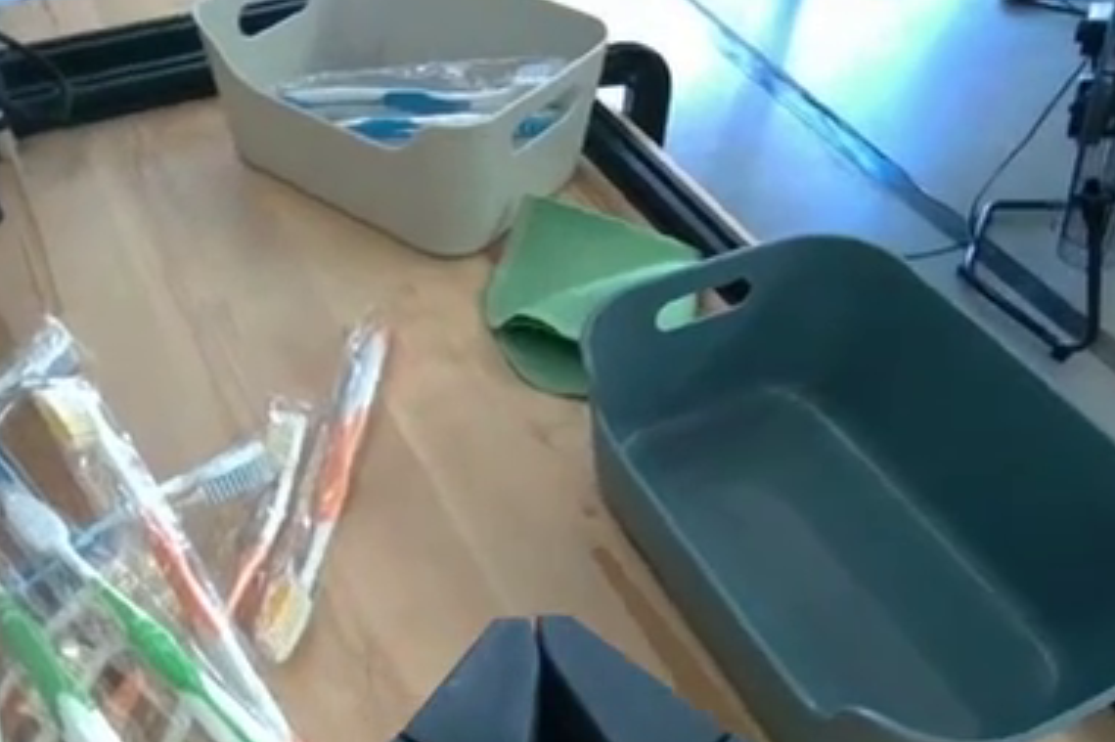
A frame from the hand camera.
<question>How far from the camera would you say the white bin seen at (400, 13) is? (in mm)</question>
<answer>562 millimeters</answer>
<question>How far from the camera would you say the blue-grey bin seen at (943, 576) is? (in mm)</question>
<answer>368 millimeters</answer>
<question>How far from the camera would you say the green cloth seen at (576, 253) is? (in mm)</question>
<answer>480 millimeters</answer>
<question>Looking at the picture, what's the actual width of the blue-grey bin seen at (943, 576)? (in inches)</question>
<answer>6.0 inches</answer>
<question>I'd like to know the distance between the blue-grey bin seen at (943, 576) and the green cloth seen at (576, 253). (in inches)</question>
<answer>9.0 inches</answer>
